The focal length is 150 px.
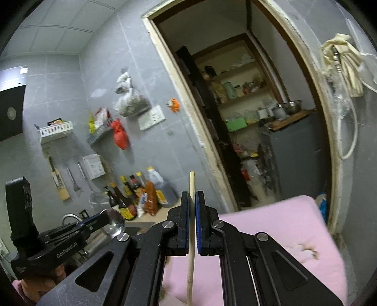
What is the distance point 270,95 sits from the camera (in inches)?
63.55

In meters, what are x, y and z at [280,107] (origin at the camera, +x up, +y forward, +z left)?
(0.461, 1.062, -0.817)

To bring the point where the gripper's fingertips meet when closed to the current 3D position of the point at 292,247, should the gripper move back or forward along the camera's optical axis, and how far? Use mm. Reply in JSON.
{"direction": "forward", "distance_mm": 118}

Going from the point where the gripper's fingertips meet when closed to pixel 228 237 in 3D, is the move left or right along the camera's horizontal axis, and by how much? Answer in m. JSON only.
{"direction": "right", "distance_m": 0.019}

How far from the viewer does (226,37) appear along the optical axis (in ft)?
4.614

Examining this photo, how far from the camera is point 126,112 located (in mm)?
717

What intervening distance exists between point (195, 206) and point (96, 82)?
1.224m

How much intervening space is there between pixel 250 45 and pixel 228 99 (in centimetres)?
86.4

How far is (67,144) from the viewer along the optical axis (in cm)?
73.3

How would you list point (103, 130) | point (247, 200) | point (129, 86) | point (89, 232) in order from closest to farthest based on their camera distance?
point (89, 232) < point (129, 86) < point (103, 130) < point (247, 200)

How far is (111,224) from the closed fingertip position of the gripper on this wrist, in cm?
13.4

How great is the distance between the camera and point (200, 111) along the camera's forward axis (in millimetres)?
748

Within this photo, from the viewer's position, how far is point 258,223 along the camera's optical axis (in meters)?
0.393

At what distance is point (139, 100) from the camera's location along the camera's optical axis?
69.4 centimetres

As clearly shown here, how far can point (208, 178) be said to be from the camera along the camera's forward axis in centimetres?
77.8

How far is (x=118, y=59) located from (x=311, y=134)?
1.497 metres

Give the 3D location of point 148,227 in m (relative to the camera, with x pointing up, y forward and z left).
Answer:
(-0.353, 0.661, 0.207)

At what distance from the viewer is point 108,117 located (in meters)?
0.853

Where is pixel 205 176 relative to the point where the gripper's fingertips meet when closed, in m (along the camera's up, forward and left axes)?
(-0.063, 0.652, -0.087)

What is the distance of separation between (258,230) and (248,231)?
33mm

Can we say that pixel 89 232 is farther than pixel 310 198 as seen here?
No

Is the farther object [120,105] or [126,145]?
[126,145]

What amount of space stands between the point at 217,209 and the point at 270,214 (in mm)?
447

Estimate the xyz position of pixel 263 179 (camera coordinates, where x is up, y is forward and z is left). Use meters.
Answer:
(-0.246, 1.558, -0.888)

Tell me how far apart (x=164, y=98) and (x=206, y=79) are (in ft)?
4.203

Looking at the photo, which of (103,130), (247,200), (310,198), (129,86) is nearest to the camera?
(310,198)

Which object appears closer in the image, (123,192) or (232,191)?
(232,191)
